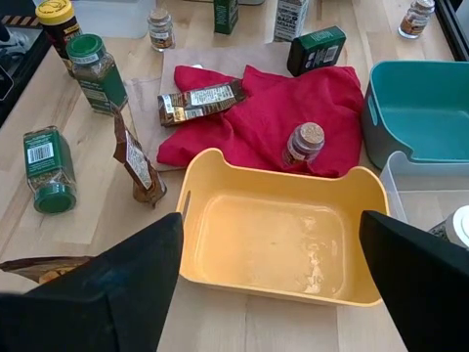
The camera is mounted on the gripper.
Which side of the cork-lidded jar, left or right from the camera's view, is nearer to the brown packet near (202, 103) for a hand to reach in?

left

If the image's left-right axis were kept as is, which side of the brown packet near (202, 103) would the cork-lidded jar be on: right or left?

right

